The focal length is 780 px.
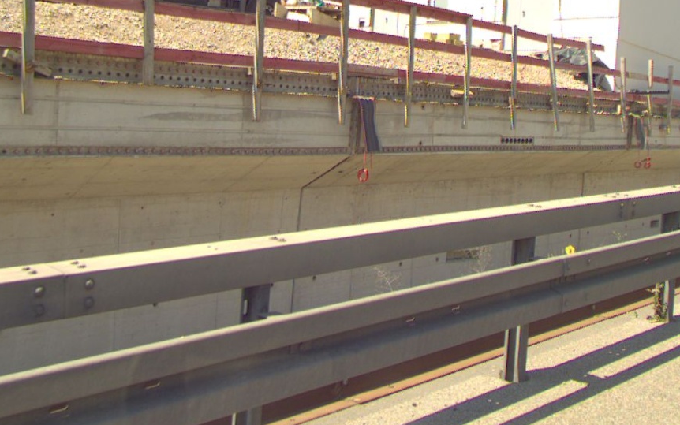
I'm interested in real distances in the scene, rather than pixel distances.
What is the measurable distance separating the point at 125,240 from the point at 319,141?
3.12 metres

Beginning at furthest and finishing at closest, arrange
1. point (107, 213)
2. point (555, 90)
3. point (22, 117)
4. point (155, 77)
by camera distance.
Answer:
point (555, 90) > point (107, 213) > point (155, 77) > point (22, 117)

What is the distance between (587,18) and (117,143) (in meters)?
14.8

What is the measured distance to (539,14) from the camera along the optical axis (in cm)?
2128

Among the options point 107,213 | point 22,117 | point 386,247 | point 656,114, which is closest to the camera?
point 22,117

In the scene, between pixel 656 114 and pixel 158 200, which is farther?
pixel 656 114

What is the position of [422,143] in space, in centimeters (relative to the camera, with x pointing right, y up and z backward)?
(141, 115, -1354)

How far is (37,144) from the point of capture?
8.55 m

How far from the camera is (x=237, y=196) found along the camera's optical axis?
1213 cm

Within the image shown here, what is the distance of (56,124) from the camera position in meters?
8.70

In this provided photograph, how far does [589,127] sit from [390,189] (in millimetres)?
5706

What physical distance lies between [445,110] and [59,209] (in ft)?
22.6

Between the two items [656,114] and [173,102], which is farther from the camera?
[656,114]

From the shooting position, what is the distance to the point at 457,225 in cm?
1639

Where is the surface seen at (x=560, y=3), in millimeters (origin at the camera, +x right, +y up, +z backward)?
(5842, 5333, -20670)

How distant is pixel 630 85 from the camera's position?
18.8 metres

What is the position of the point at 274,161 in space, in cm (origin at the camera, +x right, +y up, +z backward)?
(-95, 72, -1142)

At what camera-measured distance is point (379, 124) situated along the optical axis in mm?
12631

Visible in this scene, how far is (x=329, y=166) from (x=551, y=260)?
8774 millimetres

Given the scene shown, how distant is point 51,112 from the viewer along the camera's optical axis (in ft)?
28.3

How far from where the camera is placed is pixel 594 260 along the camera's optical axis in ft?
69.1

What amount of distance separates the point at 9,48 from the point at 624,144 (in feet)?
49.8

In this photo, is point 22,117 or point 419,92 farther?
point 419,92
